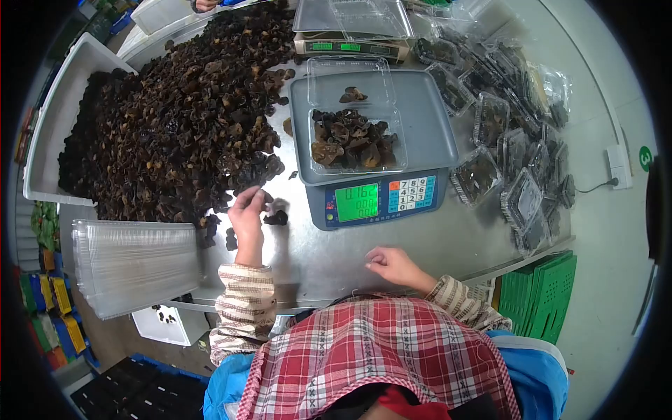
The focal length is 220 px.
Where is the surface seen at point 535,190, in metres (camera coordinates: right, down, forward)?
(0.624, -0.062, 0.445)

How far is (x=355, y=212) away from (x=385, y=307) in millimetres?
240

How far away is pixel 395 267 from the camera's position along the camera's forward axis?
0.410 m

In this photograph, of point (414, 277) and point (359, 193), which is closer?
point (414, 277)

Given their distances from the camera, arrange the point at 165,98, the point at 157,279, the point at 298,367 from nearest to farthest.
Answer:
the point at 298,367, the point at 157,279, the point at 165,98

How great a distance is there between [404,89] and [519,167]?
48.0 centimetres

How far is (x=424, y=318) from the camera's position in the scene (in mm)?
228

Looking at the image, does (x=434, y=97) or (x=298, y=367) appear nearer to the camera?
(x=298, y=367)

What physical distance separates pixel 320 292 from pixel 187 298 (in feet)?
1.311

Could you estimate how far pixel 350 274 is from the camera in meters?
0.508

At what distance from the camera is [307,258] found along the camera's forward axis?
0.509m

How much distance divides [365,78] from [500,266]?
0.658 meters

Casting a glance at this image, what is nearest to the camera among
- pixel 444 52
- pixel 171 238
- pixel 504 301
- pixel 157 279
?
pixel 157 279

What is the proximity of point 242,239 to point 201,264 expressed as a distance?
0.241m

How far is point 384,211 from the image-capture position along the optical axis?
47.5 cm

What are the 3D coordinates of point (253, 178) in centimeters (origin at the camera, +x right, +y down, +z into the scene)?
(-19.2, -7.6, 48.2)

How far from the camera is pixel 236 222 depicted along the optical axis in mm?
366

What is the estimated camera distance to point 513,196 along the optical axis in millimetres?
440

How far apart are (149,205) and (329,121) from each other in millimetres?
506

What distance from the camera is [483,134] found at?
1.628 ft

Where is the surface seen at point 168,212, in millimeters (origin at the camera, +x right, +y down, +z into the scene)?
(-410, 5, 412)

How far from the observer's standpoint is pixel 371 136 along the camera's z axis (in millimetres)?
360
